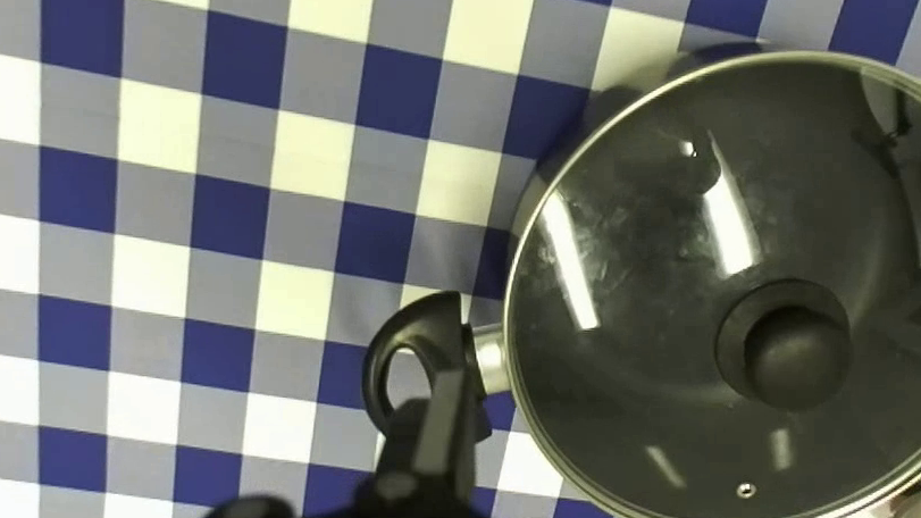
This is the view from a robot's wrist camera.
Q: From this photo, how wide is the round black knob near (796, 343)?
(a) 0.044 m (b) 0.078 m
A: a
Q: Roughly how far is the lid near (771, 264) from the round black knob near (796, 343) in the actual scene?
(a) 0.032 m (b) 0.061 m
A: b
